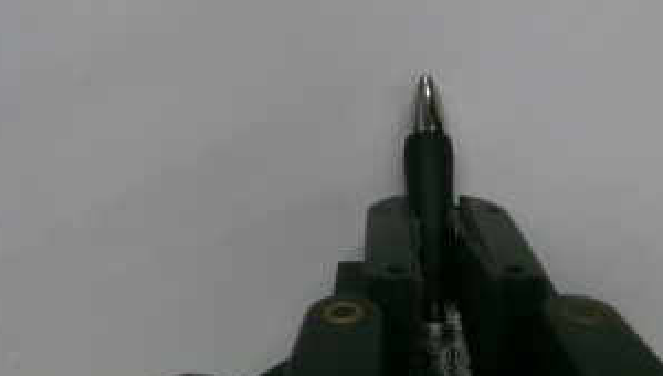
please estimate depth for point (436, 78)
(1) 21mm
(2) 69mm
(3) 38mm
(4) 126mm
4
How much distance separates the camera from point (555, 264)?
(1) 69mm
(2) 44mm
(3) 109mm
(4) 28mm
3
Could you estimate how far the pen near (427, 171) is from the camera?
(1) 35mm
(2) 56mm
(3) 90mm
3
